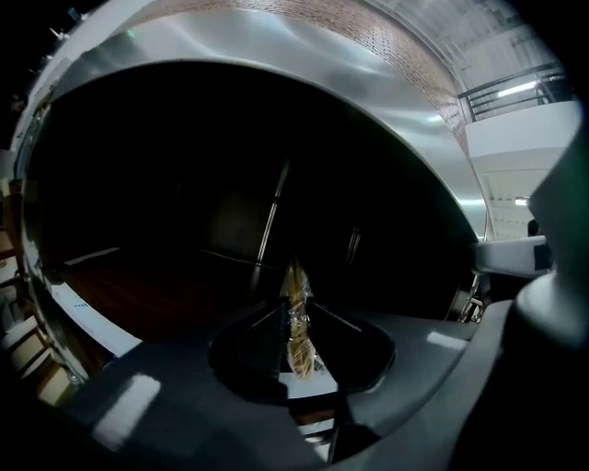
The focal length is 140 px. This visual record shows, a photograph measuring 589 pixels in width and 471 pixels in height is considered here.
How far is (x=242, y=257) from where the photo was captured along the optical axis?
46.8cm

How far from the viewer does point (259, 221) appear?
0.470 metres

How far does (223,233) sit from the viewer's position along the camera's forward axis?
444mm

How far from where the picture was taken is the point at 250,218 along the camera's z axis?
0.461 m

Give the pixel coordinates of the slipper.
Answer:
[296,278]

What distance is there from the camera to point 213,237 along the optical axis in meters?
0.437

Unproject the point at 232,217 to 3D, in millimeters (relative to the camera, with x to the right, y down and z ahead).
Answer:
(-212, -54, 446)

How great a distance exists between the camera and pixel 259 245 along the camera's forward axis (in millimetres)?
479

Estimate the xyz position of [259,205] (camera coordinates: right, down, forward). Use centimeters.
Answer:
(-12.0, -9.5, 46.2)

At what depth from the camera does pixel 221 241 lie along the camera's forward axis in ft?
1.461

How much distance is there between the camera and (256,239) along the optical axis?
0.474 m
